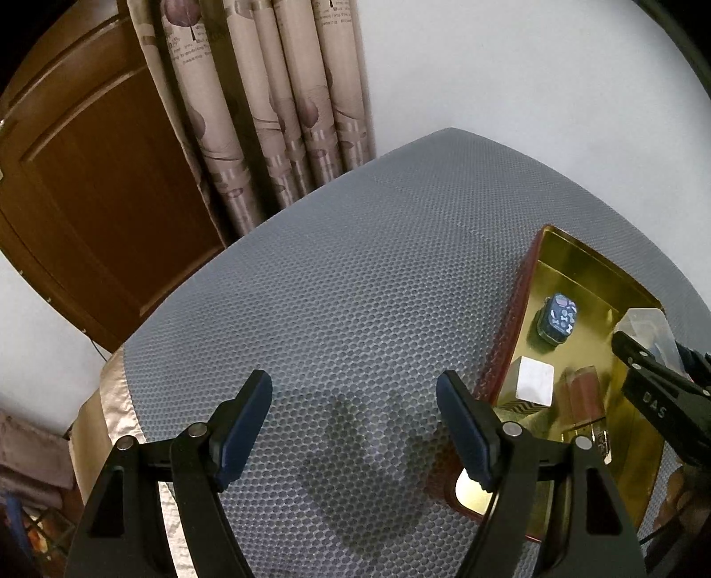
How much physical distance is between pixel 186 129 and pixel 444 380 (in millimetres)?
602

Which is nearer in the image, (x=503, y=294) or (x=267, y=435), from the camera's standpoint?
(x=267, y=435)

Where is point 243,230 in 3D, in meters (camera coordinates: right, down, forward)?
(-0.265, -0.168, 0.604)

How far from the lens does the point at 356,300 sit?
8.76 inches

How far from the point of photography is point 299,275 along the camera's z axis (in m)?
0.243

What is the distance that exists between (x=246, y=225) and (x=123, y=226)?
11.63 inches

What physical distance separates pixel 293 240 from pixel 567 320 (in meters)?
0.260

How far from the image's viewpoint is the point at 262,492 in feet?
0.464

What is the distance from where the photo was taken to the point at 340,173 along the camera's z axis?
650 mm

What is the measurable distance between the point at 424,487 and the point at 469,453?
0.093m

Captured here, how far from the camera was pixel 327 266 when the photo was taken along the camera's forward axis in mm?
246

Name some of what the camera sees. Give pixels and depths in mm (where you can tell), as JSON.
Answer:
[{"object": "brown lip-gloss tube", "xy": [585, 395]}, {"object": "patterned curtain", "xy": [267, 111], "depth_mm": 424}, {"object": "wooden door", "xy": [89, 178]}, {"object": "grey mat", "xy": [356, 266], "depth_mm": 242}, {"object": "white-topped box", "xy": [536, 380], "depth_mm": 136}, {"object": "small blue patterned tin", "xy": [558, 318], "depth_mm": 168}]

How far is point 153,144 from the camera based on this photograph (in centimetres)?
32.8

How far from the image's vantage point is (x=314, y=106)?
47.8 cm

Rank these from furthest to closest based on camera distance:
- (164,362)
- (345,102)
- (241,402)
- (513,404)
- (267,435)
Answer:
(345,102)
(164,362)
(267,435)
(513,404)
(241,402)

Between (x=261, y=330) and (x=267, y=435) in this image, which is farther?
(x=261, y=330)

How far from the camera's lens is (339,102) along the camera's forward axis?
502 millimetres

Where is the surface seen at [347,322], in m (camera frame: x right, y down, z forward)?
(-0.006, 0.017, 0.212)
